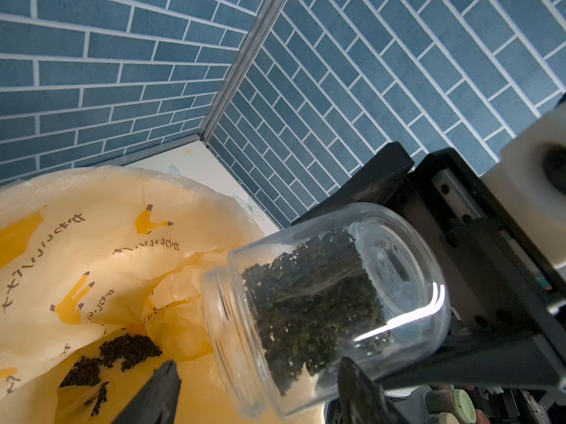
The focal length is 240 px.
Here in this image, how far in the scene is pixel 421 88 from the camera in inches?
23.24

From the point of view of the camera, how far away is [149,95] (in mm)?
486

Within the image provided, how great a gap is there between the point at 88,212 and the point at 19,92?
26.1 centimetres

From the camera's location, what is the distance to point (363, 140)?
2.205ft

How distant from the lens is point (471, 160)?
24.12 inches

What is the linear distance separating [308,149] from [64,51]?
1.856 feet

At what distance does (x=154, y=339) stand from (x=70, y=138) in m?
0.363

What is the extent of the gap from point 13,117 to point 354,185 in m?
0.453

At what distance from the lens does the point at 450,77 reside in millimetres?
568

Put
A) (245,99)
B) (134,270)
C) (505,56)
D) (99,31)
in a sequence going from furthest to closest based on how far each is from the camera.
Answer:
1. (245,99)
2. (505,56)
3. (99,31)
4. (134,270)

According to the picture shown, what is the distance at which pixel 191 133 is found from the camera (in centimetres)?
75.3

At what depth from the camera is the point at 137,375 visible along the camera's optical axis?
31.8 cm

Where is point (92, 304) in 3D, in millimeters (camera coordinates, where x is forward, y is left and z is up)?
(258, 231, -105)

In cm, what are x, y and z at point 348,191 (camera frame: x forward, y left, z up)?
(14.6, -3.8, 1.1)

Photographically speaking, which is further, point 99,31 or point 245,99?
point 245,99

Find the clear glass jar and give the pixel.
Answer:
(325, 304)

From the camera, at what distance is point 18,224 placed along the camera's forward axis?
0.130 metres

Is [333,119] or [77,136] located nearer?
[77,136]
